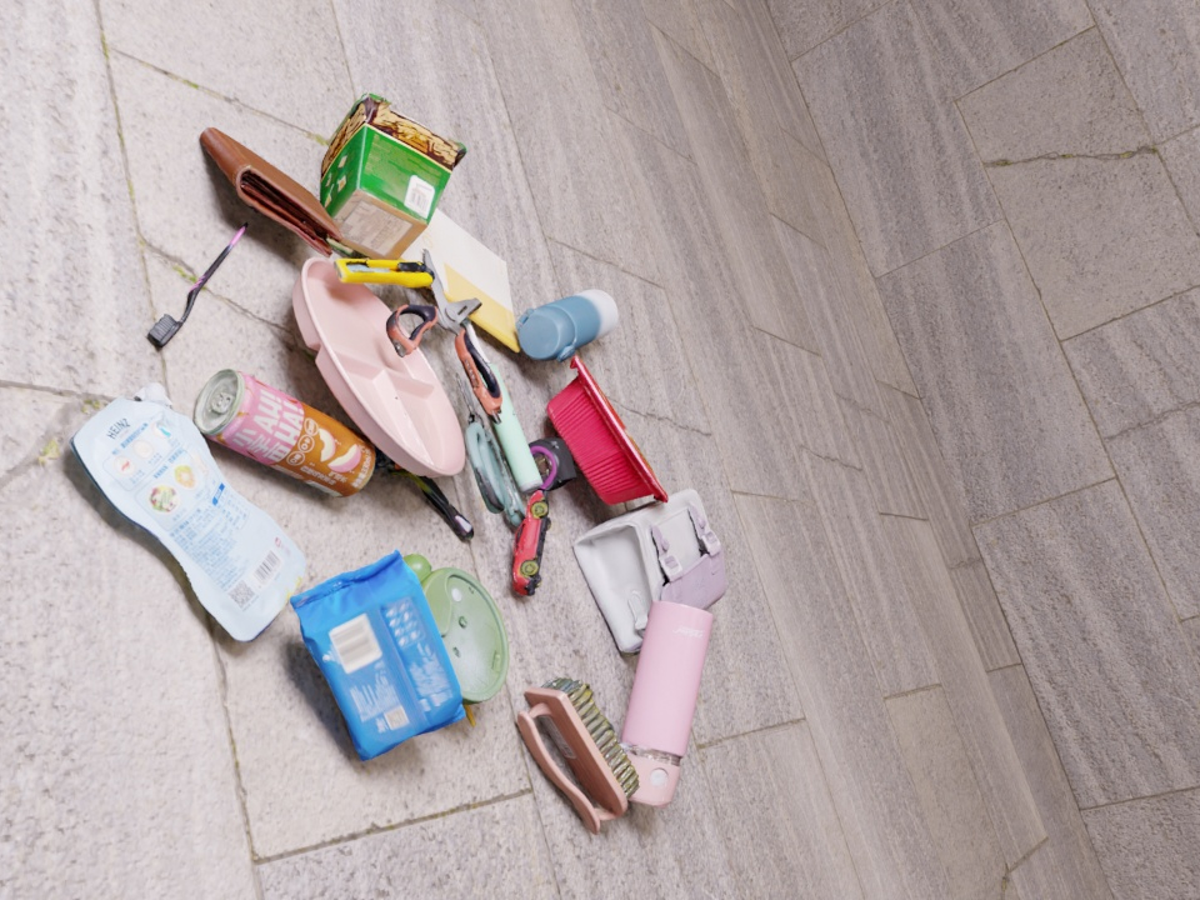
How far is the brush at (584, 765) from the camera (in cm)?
107.0
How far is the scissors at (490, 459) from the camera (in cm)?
111.5
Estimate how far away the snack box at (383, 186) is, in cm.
110.6
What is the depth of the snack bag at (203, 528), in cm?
82.4
